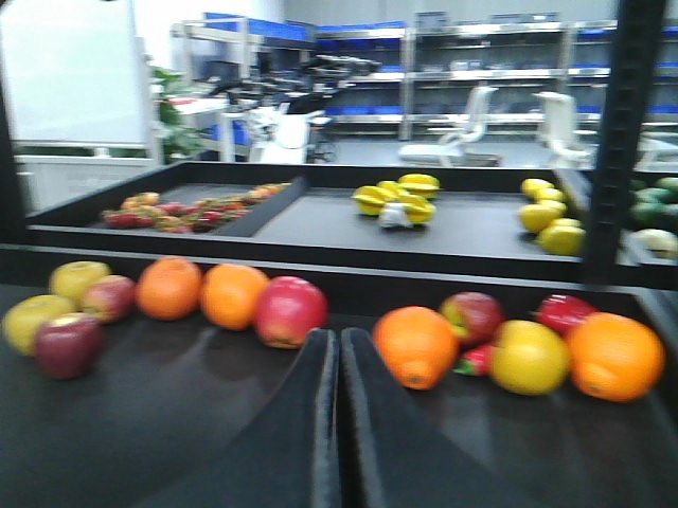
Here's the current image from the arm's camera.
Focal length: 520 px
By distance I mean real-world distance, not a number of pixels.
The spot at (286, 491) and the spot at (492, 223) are 122 centimetres apart.
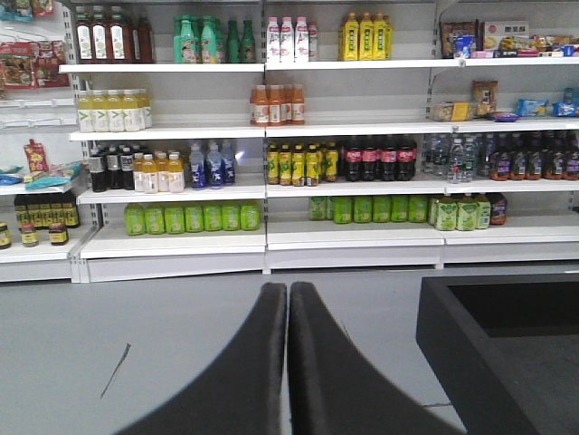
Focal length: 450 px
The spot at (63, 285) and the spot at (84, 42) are 114 centimetres apart.
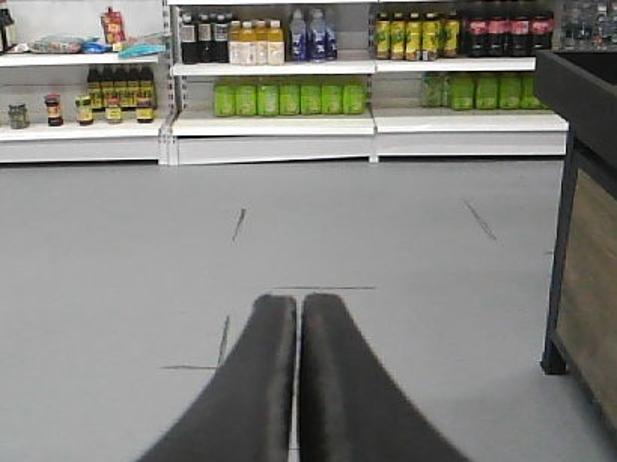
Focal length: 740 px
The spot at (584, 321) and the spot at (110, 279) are 134 centimetres apart.
